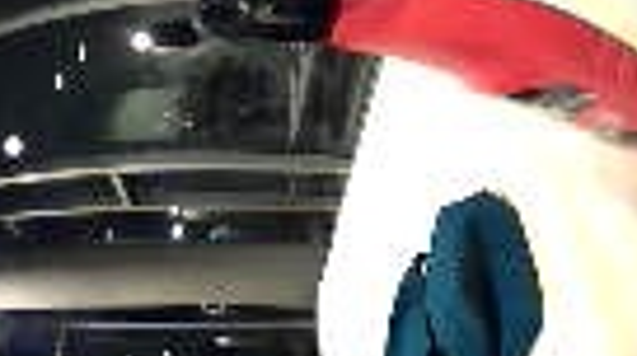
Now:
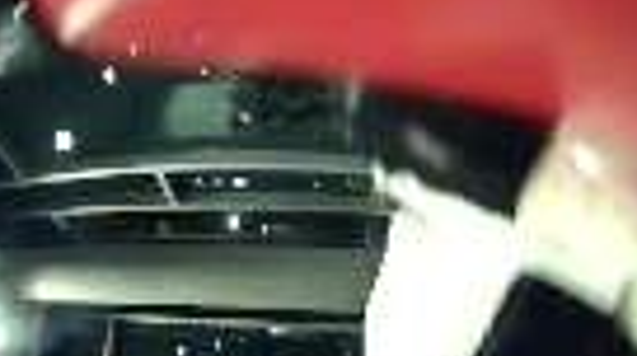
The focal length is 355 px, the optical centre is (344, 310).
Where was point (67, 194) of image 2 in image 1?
[20, 198]
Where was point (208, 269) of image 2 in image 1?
[161, 271]
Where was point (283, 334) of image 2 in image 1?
[237, 336]
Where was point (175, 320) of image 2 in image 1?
[130, 326]
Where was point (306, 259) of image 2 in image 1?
[257, 256]
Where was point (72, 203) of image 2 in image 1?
[24, 208]
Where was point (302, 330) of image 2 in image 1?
[255, 330]
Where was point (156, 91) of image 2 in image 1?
[109, 93]
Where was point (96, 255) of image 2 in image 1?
[48, 260]
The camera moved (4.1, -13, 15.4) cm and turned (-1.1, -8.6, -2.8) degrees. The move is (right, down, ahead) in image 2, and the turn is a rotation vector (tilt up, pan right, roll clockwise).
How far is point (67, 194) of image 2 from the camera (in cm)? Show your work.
Match in image 1: (20, 198)
Lens distortion: too large to triangulate
Depth by eye ~ 257.1 cm
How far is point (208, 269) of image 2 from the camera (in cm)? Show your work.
Match in image 1: (161, 271)
Lens distortion: too large to triangulate
Depth by eye ~ 291.9 cm
